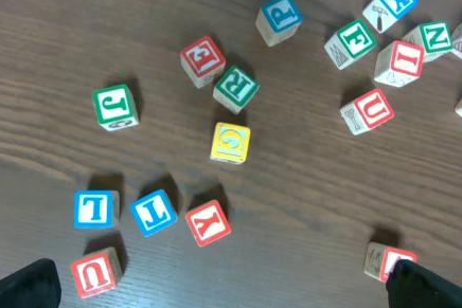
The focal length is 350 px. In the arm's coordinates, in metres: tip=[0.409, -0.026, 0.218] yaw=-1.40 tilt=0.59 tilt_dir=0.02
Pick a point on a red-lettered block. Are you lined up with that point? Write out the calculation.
Red-lettered block: at (208, 221)
Spot straight below the gripper: (195, 228)
Error right in the image ~ 0.010 m
Error up in the image ~ 0.005 m
Image right, in the arm's axes = (cos(yaw), sin(yaw)) = (cos(-1.40), sin(-1.40)) = (0.170, -0.985)
Image up, in the arm's axes = (-sin(yaw), cos(yaw)) = (0.985, 0.170)
Move = error right * image right + error up * image up = 0.010 * (0.170, -0.985) + 0.005 * (0.985, 0.170) = (0.007, -0.009) m
Goal = tip + move = (0.409, -0.026) + (0.007, -0.009) = (0.416, -0.035) m
Length of the move = sqrt(0.007**2 + (-0.009)**2) = 0.011 m
Lined up (within 0.02 m)? 0.011 < 0.02, so yes
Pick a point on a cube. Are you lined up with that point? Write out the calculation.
Cube: at (351, 42)
Spot straight below the gripper: (195, 228)
Error right in the image ~ 0.136 m
Error up in the image ~ 0.166 m
Image right, in the arm's axes = (cos(yaw), sin(yaw)) = (cos(-1.40), sin(-1.40)) = (0.170, -0.985)
Image up, in the arm's axes = (-sin(yaw), cos(yaw)) = (0.985, 0.170)
Move = error right * image right + error up * image up = 0.136 * (0.170, -0.985) + 0.166 * (0.985, 0.170) = (0.187, -0.106) m
Goal = tip + move = (0.409, -0.026) + (0.187, -0.106) = (0.596, -0.132) m
Length of the move = sqrt(0.187**2 + (-0.106)**2) = 0.215 m
Lined up (within 0.02 m)? 0.215 >= 0.02, so no
